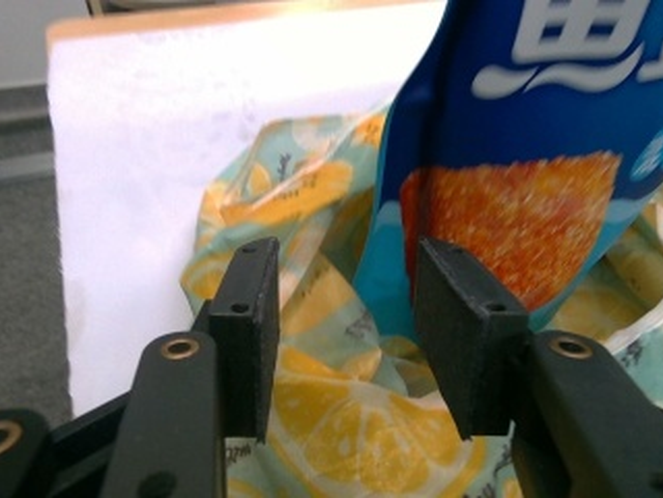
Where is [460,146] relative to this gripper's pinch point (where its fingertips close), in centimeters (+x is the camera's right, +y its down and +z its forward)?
(3.5, -3.7, 2.0)

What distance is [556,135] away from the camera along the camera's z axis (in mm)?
134

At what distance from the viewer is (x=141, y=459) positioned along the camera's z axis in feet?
0.156

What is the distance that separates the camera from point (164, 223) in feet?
0.791

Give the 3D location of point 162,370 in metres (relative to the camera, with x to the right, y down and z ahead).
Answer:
(-0.024, 0.017, 0.062)

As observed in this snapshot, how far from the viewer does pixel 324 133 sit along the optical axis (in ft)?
0.855

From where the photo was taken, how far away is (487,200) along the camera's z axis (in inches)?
5.71

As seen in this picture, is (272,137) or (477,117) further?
(272,137)

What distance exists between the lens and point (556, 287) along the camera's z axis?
175 millimetres

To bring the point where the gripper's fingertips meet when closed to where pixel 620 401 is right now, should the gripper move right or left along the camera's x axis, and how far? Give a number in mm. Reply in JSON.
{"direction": "right", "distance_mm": 34}

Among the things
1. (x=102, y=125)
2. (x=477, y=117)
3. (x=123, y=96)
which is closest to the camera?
(x=477, y=117)

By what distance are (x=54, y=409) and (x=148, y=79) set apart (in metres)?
0.683

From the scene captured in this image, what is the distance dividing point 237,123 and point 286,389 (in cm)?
22.6

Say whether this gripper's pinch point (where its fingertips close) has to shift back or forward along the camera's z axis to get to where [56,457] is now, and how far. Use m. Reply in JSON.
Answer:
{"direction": "back", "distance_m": 0.057}

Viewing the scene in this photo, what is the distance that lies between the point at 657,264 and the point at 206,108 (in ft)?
0.921

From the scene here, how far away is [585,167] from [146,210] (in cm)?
20.9

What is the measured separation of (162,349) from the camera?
6.6 centimetres

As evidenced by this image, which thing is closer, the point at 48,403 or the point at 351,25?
the point at 351,25

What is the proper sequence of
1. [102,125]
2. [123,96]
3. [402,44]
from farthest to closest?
[402,44] > [123,96] > [102,125]

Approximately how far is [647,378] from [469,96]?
128 millimetres

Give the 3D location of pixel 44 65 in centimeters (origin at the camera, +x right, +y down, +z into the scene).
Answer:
(-83.6, -53.5, 125.0)

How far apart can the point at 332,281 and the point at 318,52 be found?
0.300 meters

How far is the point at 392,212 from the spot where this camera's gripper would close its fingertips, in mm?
43

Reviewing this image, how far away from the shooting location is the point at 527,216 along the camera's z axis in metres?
0.150

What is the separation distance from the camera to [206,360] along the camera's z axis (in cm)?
6.3

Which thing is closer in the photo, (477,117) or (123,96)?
(477,117)

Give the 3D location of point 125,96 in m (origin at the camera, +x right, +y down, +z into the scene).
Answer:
(-0.152, -0.112, 0.320)
